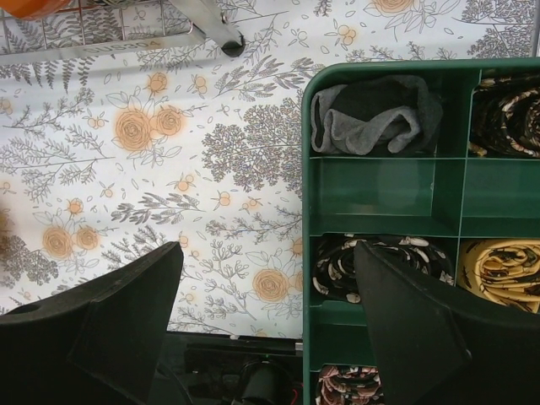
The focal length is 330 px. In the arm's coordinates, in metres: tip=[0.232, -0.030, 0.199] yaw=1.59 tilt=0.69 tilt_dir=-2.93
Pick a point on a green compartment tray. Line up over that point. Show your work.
Green compartment tray: at (449, 196)
Where the gripper would land: (298, 189)
Gap right in the picture ≈ 0.126 m
Gap up in the picture ≈ 0.004 m
Picture right, in the arm's axes = (cos(yaw), sin(yaw)) = (cos(1.59), sin(1.59)) = (-0.019, 1.000)
Picture up, in the arm's axes = (-sin(yaw), cos(yaw)) = (-1.000, -0.019)
Move = gap right × picture right + gap up × picture up = 0.126 × (-0.019, 1.000) + 0.004 × (-1.000, -0.019) = (-0.006, 0.126) m
Target = tip + move = (0.232, -0.030) + (-0.006, 0.126) = (0.226, 0.096) m
Length of the move = √((-0.006)² + 0.126²) = 0.126 m
Lined up before moving (within 0.02 m)? 0.126 ≥ 0.02, so no
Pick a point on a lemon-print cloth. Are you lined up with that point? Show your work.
Lemon-print cloth: at (499, 267)
Where the gripper would land: (298, 189)
Gap right in the picture ≈ 0.174 m
Gap up in the picture ≈ -0.056 m
Picture right, in the arm's axes = (cos(yaw), sin(yaw)) = (cos(1.59), sin(1.59)) = (-0.019, 1.000)
Picture up, in the arm's axes = (-sin(yaw), cos(yaw)) = (-1.000, -0.019)
Move = gap right × picture right + gap up × picture up = 0.174 × (-0.019, 1.000) + (-0.056) × (-1.000, -0.019) = (0.053, 0.175) m
Target = tip + move = (0.232, -0.030) + (0.053, 0.175) = (0.285, 0.145) m
Length of the move = √(0.053² + 0.175²) = 0.183 m
Lined up (within 0.02 m)? 0.183 ≥ 0.02, so no
